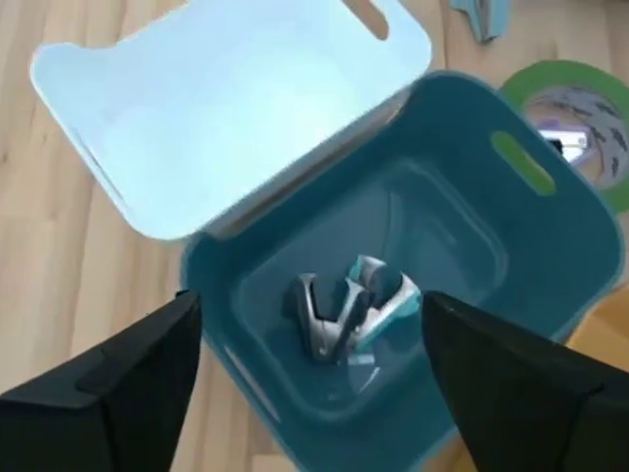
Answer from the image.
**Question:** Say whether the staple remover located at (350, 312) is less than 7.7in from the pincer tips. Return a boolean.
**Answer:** True

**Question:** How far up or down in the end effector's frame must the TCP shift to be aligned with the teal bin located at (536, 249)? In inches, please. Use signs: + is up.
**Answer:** -1.5

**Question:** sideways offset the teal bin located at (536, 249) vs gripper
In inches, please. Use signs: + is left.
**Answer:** -5.9

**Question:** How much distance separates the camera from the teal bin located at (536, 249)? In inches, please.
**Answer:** 10.2

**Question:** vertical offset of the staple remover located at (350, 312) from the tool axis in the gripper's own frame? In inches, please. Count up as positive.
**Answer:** -2.8

